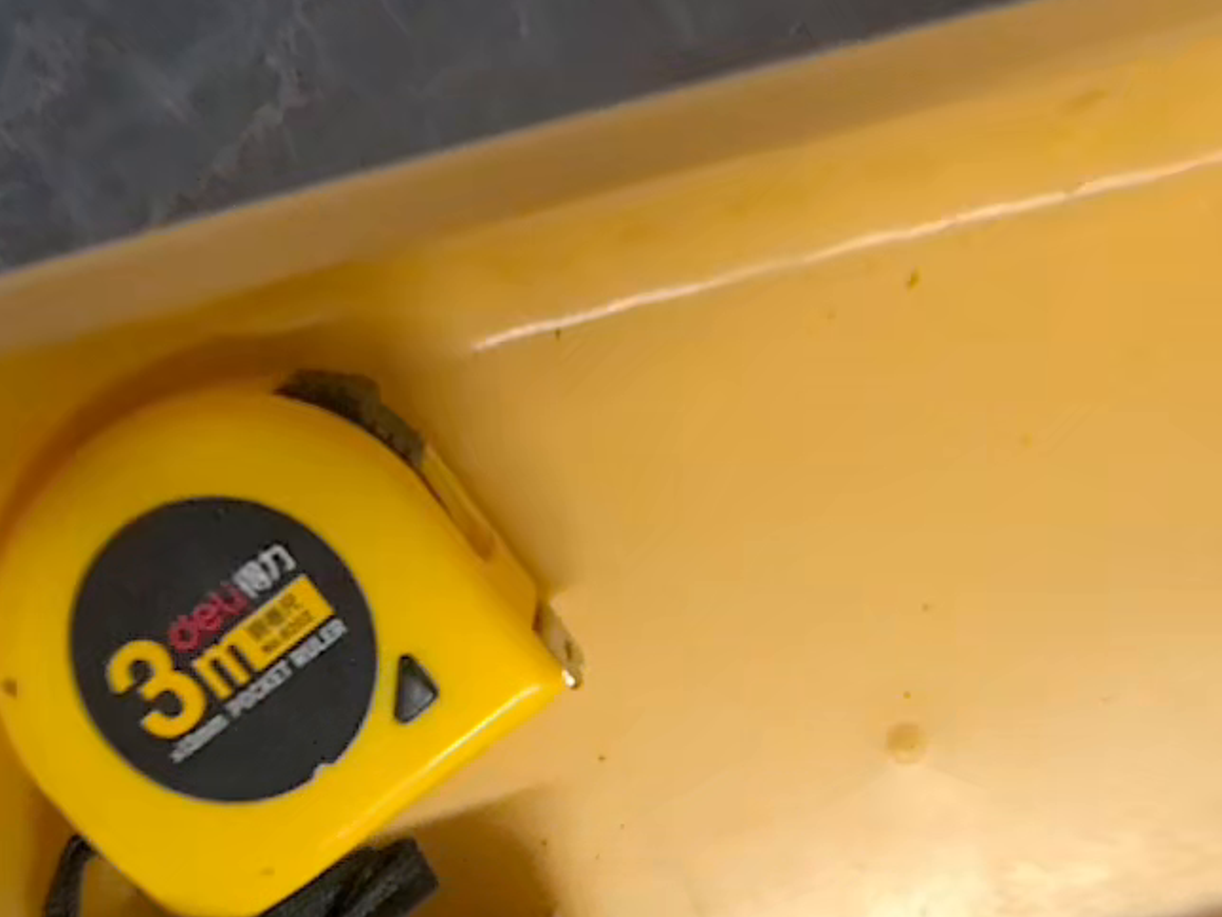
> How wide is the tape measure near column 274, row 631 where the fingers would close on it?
2.3 inches
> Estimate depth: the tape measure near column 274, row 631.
5.7 inches
